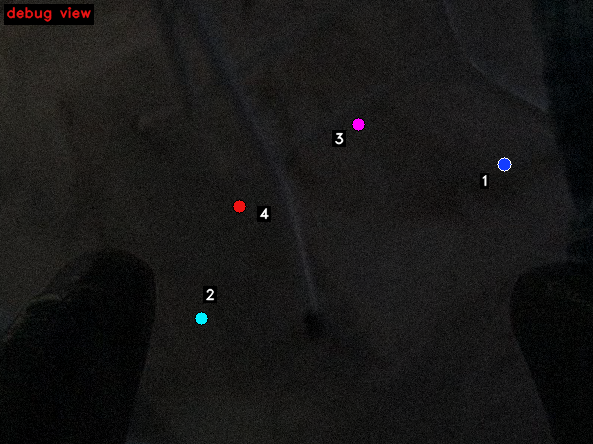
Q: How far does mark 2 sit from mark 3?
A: Straight line: 41.4 cm.
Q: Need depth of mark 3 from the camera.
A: 102.1 cm, roughly.
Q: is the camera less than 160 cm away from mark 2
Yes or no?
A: Yes.
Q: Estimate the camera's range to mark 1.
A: Approximately 90.6 cm.
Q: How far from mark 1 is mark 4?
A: ~41.3 cm
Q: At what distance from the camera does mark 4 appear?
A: The camera is 97.4 cm from mark 4.
